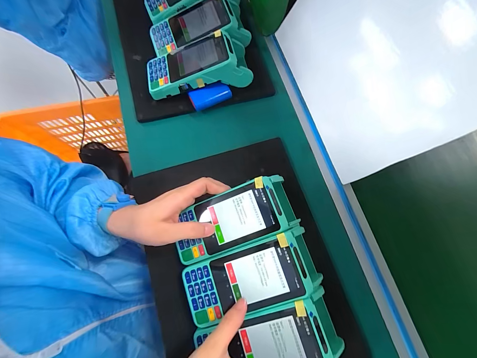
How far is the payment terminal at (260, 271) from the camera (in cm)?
27.7
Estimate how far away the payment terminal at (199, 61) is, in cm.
36.8
